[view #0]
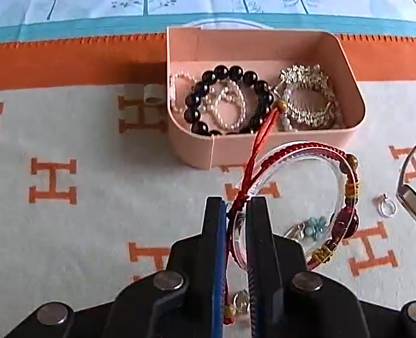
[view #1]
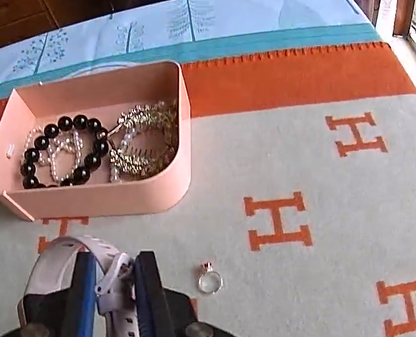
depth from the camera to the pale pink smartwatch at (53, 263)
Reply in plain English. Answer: Roughly 123mm.
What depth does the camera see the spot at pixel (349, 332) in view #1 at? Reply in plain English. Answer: That's 214mm.
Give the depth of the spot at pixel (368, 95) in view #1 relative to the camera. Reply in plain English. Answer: It's roughly 319mm from the lens.
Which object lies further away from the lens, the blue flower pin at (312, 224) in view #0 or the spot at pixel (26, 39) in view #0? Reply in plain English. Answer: The spot at pixel (26, 39) in view #0 is the more distant one.
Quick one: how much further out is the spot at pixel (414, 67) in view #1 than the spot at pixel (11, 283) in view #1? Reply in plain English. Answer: By about 554mm.
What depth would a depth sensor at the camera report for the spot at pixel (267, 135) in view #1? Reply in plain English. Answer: Depth: 311mm.
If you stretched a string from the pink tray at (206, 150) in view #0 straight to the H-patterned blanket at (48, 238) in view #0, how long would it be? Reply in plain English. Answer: Somewhere around 151mm.
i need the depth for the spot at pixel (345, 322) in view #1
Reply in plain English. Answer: Roughly 218mm from the viewpoint.
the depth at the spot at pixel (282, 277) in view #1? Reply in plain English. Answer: Approximately 243mm.
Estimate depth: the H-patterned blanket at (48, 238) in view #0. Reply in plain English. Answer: Roughly 287mm from the viewpoint.
